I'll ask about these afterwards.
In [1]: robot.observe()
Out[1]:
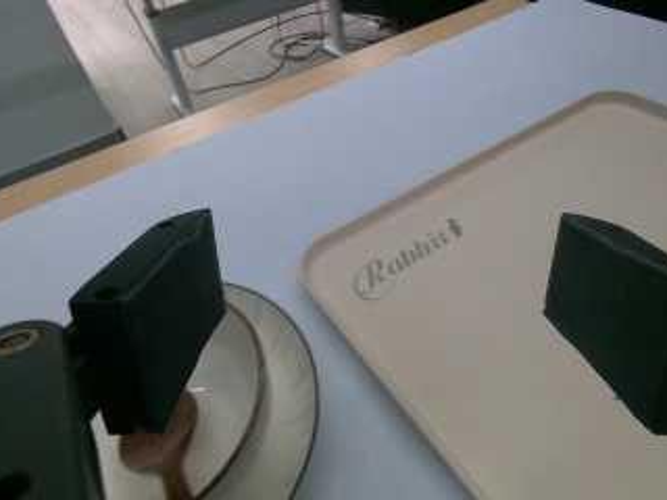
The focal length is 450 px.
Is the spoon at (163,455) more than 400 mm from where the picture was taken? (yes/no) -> no
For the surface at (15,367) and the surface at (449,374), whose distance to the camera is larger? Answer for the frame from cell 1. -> From the camera's viewpoint, the farther of the surface at (15,367) and the surface at (449,374) is the surface at (449,374).
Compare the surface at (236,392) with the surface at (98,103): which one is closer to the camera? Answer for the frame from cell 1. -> Of the surface at (236,392) and the surface at (98,103), the one in front from the camera's view is the surface at (236,392).
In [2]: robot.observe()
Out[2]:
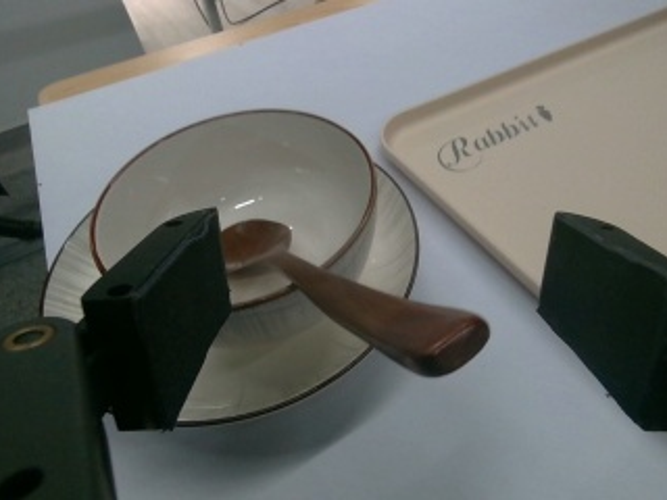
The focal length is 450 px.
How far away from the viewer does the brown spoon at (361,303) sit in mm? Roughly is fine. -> The camera sees the brown spoon at (361,303) at a depth of 109 mm.
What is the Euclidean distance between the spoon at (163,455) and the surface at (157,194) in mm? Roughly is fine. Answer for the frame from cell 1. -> The direct distance between the spoon at (163,455) and the surface at (157,194) works out to 278 mm.
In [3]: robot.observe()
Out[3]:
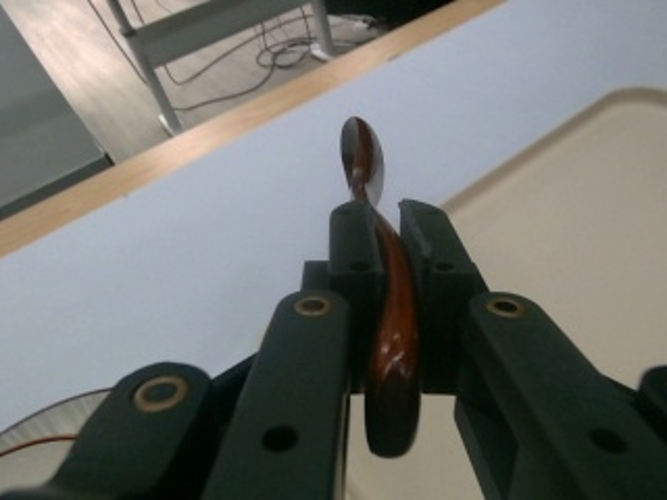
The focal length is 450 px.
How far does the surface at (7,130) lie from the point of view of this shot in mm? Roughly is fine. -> The surface at (7,130) lies at roughly 1457 mm from the camera.
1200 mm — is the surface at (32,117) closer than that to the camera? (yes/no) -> no
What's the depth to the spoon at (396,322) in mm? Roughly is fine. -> The spoon at (396,322) lies at roughly 84 mm from the camera.
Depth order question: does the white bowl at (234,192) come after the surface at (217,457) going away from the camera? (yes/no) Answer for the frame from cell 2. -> yes
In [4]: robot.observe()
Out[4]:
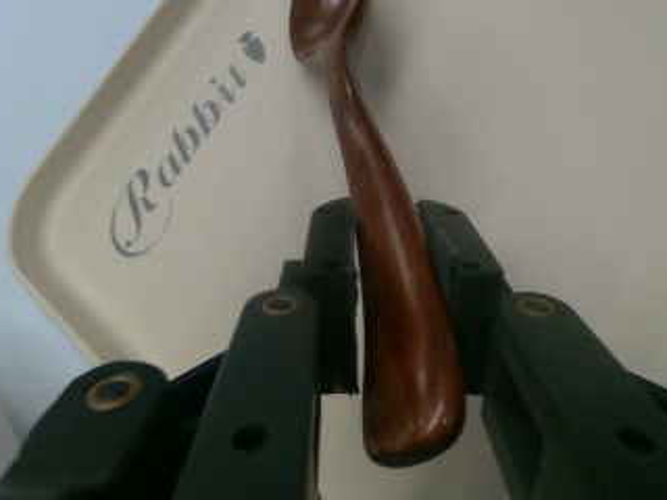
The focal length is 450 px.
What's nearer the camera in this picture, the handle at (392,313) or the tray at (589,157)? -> Between the handle at (392,313) and the tray at (589,157), the lens is nearest to the handle.
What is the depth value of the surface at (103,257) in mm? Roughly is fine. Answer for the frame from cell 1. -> The depth of the surface at (103,257) is 372 mm.
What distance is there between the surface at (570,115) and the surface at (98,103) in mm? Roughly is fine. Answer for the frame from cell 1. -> The surface at (98,103) lies at a distance from the surface at (570,115) of about 1664 mm.
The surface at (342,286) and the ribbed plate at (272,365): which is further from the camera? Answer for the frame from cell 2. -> Between the surface at (342,286) and the ribbed plate at (272,365), the greater distance from the camera belongs to the ribbed plate at (272,365).
